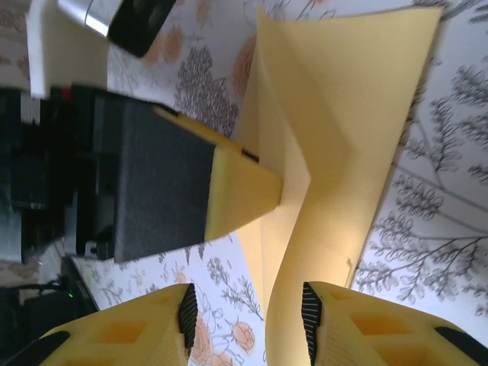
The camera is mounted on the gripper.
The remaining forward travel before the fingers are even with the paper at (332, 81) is 76 mm.
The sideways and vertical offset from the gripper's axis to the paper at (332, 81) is 40 mm to the right and 56 mm up.
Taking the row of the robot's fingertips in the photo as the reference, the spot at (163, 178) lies above it.
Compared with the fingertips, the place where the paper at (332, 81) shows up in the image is higher.
